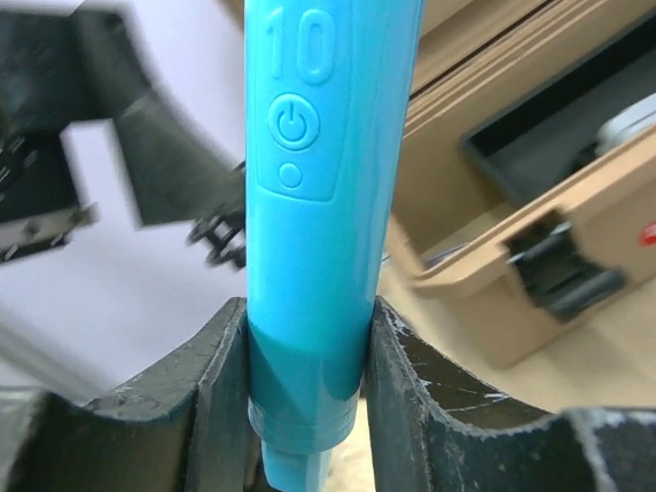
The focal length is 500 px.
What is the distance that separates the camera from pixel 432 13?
0.525 meters

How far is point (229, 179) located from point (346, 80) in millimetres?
106

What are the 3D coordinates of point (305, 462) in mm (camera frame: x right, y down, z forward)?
(-6, 61, 139)

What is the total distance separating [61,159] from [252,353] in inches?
5.77

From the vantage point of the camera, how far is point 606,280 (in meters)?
0.320

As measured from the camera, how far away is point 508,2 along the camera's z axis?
1.773 feet

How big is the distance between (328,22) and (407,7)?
0.014 metres

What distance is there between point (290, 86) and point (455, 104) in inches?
18.93

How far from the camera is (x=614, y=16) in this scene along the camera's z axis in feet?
1.699

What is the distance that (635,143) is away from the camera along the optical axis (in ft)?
1.144

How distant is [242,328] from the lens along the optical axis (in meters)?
0.118

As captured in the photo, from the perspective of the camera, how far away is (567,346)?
0.465 meters

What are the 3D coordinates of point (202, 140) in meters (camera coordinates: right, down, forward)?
(-0.049, -0.041, 0.191)

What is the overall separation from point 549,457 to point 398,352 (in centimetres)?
6.4

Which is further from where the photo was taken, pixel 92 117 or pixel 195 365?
pixel 92 117

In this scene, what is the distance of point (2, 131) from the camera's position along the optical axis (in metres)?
0.192

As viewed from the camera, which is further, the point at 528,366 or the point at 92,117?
the point at 528,366

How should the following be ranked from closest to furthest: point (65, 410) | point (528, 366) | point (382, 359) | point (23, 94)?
point (65, 410)
point (382, 359)
point (23, 94)
point (528, 366)

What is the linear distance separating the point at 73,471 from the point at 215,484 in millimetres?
46

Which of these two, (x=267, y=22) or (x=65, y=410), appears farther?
(x=267, y=22)

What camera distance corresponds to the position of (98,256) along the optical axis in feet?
2.154

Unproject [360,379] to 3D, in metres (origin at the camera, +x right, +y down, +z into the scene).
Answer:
(0.009, 0.035, 0.133)

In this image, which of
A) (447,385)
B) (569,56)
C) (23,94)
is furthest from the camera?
(569,56)
